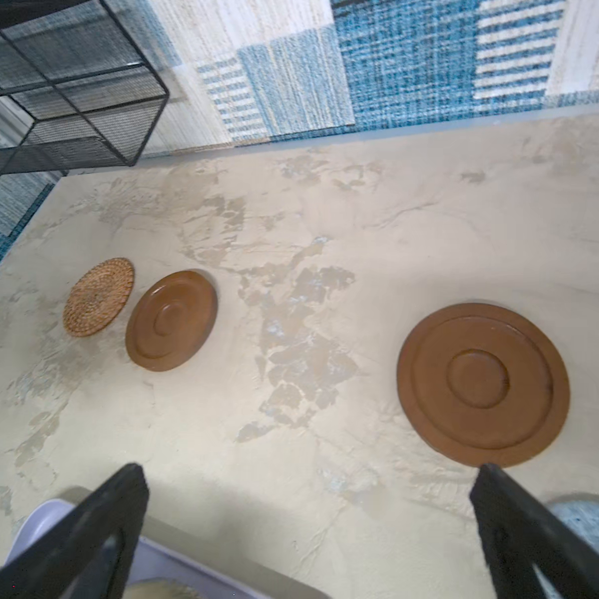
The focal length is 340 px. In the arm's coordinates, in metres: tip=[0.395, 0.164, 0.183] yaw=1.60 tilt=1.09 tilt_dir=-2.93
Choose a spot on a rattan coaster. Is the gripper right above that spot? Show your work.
Rattan coaster: pixel (101, 292)
Where the gripper would land: (389, 515)
Error right in the picture ≈ -0.335 m
Error up in the picture ≈ 0.237 m
Picture right, in the arm's axes = (cos(yaw), sin(yaw)) = (cos(1.60), sin(1.60)) = (-0.029, 1.000)
Picture up, in the arm's axes = (-sin(yaw), cos(yaw)) = (-1.000, -0.029)
Move = error right × picture right + error up × picture up = -0.335 × (-0.029, 1.000) + 0.237 × (-1.000, -0.029) = (-0.227, -0.342) m
Target = tip + move = (0.395, 0.164) + (-0.227, -0.342) = (0.168, -0.178) m
Distance to move = √((-0.227)² + (-0.342)²) = 0.410 m
Lined up (within 0.02 m)? 0.410 ≥ 0.02, so no
